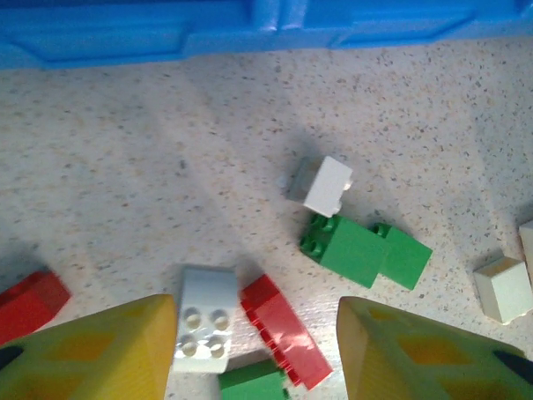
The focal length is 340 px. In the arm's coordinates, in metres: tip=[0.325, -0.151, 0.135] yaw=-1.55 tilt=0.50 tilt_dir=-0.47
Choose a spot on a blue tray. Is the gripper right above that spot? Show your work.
Blue tray: at (146, 30)
Where the gripper would land: (206, 236)
Offset right in the picture ≈ -0.033 m
Offset up in the picture ≈ 0.103 m
Picture right, in the arm's axes = (cos(yaw), sin(yaw)) = (cos(-1.55), sin(-1.55)) = (0.021, -1.000)
Picture up, in the arm's axes = (-sin(yaw), cos(yaw)) = (1.000, 0.021)
Move = offset right × picture right + offset up × picture up = -0.033 × (0.021, -1.000) + 0.103 × (1.000, 0.021) = (0.102, 0.035) m
Target = tip + move = (0.325, -0.151) + (0.102, 0.035) = (0.427, -0.116) m
Distance to move = √(0.102² + 0.035²) = 0.108 m
Lined up (within 0.02 m)? 0.108 ≥ 0.02, so no
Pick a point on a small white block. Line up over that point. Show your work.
Small white block: at (329, 185)
Where the gripper would land: (206, 236)
Offset right in the picture ≈ 0.066 m
Offset up in the picture ≈ 0.033 m
Picture right, in the arm's axes = (cos(yaw), sin(yaw)) = (cos(-1.55), sin(-1.55)) = (0.021, -1.000)
Picture up, in the arm's axes = (-sin(yaw), cos(yaw)) = (1.000, 0.021)
Move = offset right × picture right + offset up × picture up = 0.066 × (0.021, -1.000) + 0.033 × (1.000, 0.021) = (0.034, -0.065) m
Target = tip + move = (0.325, -0.151) + (0.034, -0.065) = (0.359, -0.216) m
Distance to move = √(0.034² + (-0.065)²) = 0.073 m
Lined up before the move (within 0.02 m)? 0.073 ≥ 0.02, so no
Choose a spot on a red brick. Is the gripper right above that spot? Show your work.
Red brick: at (285, 330)
Where the gripper would land: (206, 236)
Offset right in the picture ≈ 0.042 m
Offset up in the picture ≈ -0.051 m
Picture right, in the arm's axes = (cos(yaw), sin(yaw)) = (cos(-1.55), sin(-1.55)) = (0.021, -1.000)
Picture up, in the arm's axes = (-sin(yaw), cos(yaw)) = (1.000, 0.021)
Move = offset right × picture right + offset up × picture up = 0.042 × (0.021, -1.000) + (-0.051) × (1.000, 0.021) = (-0.050, -0.043) m
Target = tip + move = (0.325, -0.151) + (-0.050, -0.043) = (0.275, -0.194) m
Distance to move = √((-0.050)² + (-0.043)²) = 0.066 m
Lined up (within 0.02 m)? 0.066 ≥ 0.02, so no
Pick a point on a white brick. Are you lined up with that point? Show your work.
White brick: at (205, 319)
Where the gripper would land: (206, 236)
Offset right in the picture ≈ -0.003 m
Offset up in the picture ≈ -0.045 m
Picture right, in the arm's axes = (cos(yaw), sin(yaw)) = (cos(-1.55), sin(-1.55)) = (0.021, -1.000)
Picture up, in the arm's axes = (-sin(yaw), cos(yaw)) = (1.000, 0.021)
Move = offset right × picture right + offset up × picture up = -0.003 × (0.021, -1.000) + (-0.045) × (1.000, 0.021) = (-0.045, 0.002) m
Target = tip + move = (0.325, -0.151) + (-0.045, 0.002) = (0.280, -0.149) m
Distance to move = √((-0.045)² + 0.002²) = 0.045 m
Lined up (within 0.02 m)? 0.045 ≥ 0.02, so no
